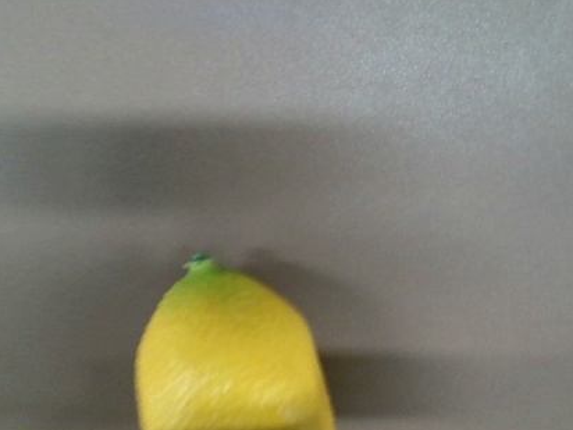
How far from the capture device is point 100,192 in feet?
0.64

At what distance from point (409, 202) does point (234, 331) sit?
0.08 m

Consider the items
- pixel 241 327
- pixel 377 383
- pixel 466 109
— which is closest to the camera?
pixel 241 327

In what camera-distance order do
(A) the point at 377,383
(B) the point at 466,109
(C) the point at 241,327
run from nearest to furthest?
(C) the point at 241,327 < (B) the point at 466,109 < (A) the point at 377,383

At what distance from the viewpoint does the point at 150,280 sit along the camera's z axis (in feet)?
0.66

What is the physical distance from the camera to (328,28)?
7.14 inches

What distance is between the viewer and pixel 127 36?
0.609 feet

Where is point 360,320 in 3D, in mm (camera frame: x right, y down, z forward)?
(28, 40, 200)

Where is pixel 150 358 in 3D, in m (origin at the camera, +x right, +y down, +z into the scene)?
(-0.042, 0.044, 0.164)

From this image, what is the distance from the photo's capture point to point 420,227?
0.19m

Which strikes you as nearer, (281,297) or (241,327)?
(241,327)

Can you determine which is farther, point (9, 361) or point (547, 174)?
point (9, 361)

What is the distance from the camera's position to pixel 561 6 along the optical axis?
0.18 m

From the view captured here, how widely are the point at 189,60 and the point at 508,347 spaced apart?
6.12 inches

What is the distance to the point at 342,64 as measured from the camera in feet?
0.60

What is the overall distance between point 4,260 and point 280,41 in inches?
5.05

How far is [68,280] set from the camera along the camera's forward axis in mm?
203

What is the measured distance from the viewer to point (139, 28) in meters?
0.18

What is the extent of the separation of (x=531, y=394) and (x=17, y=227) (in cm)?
20.5

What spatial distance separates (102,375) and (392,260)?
0.399ft

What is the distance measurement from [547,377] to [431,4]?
5.65 inches

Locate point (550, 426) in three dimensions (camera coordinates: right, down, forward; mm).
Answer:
(106, 85, 204)

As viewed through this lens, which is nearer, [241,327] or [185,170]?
[241,327]
